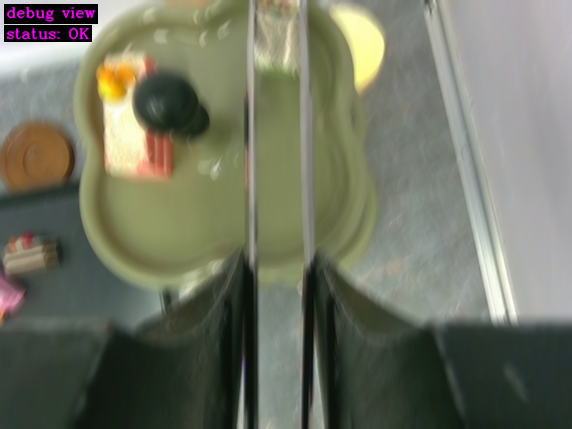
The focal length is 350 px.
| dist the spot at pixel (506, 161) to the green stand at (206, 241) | 389 millimeters. |
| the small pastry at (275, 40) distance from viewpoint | 167 millimeters. |
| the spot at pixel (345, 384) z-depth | 68 millimeters. |
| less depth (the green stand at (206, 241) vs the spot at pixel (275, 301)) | The green stand at (206, 241). |
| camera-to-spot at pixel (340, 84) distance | 203 millimeters. |
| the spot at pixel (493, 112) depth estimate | 430 millimeters. |
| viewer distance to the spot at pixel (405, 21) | 473 millimeters. |
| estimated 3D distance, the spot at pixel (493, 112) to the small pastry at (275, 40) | 376 millimeters. |
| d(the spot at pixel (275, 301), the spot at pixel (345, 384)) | 404 millimeters. |
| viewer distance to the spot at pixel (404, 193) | 458 millimeters. |
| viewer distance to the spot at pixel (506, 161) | 423 millimeters. |
